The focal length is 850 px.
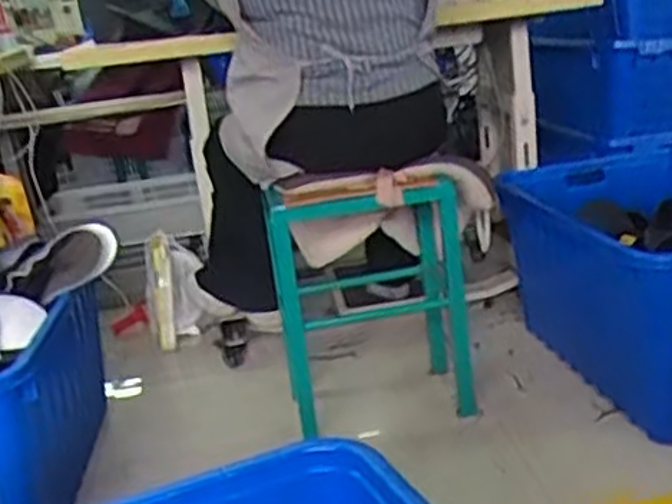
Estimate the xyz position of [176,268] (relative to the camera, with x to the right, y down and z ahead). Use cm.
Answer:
(-41.8, 4.3, 225.7)

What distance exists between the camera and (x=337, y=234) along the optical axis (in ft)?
5.661

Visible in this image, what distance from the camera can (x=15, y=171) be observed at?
221.9 centimetres

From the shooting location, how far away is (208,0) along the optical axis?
179.3 centimetres

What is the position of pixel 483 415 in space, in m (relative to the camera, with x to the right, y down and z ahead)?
(0.304, 0.338, 1.745)

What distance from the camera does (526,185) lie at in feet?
6.794

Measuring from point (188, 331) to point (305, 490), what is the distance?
58.44 inches

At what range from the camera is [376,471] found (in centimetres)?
88.9

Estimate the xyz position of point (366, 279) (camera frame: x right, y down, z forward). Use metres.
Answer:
(0.068, 0.063, 1.926)

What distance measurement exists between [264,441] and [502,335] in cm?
65.5

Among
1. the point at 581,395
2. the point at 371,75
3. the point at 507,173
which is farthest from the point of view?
the point at 507,173

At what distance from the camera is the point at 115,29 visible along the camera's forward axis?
2096 millimetres

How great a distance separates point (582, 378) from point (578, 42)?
927mm

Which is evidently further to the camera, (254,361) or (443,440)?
(254,361)

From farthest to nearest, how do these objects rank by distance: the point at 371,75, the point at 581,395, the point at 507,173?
1. the point at 507,173
2. the point at 581,395
3. the point at 371,75

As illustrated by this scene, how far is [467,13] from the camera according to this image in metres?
1.976

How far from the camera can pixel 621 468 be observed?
1.534 meters

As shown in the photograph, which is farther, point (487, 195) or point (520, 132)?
point (520, 132)

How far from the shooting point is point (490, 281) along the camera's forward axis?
91.14 inches

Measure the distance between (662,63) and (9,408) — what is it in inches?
74.28

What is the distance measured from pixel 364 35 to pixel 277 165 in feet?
0.957

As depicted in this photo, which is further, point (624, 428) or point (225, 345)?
point (225, 345)

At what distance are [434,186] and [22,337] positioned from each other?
2.726 ft
